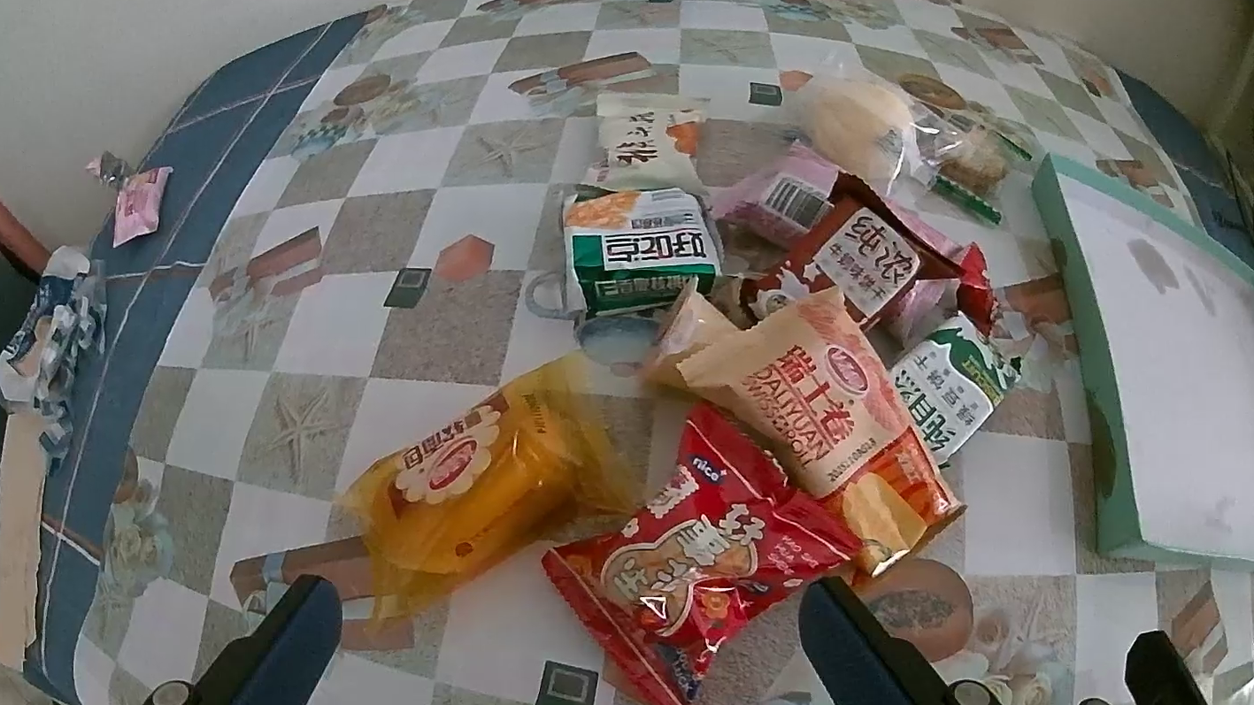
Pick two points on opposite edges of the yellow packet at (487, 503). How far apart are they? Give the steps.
Real span ≈ 4.9 cm
Endpoints: (450, 423), (511, 553)
Apparent span = √((511 - 450)² + (553 - 423)²) = 144 px
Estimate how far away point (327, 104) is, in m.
0.36
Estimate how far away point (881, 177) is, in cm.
20.9
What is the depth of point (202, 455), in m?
0.25
